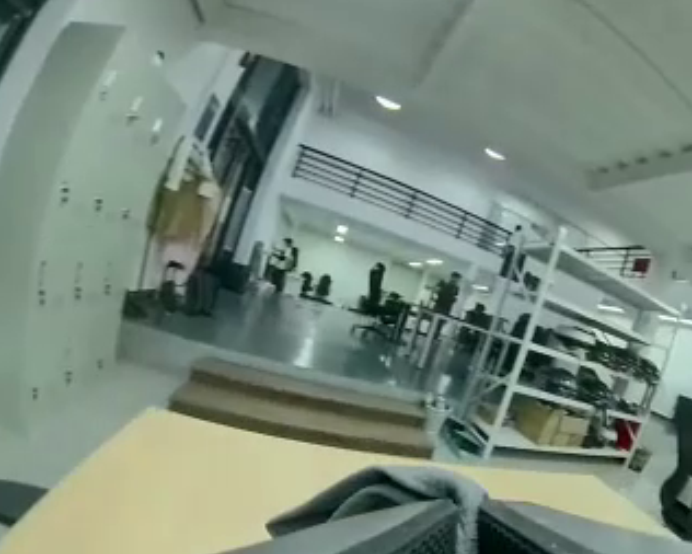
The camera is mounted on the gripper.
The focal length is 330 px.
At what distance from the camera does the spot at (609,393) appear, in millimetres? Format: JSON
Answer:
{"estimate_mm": 2236}
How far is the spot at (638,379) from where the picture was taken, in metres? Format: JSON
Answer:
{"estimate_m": 2.223}
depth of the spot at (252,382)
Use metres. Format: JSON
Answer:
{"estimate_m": 2.284}
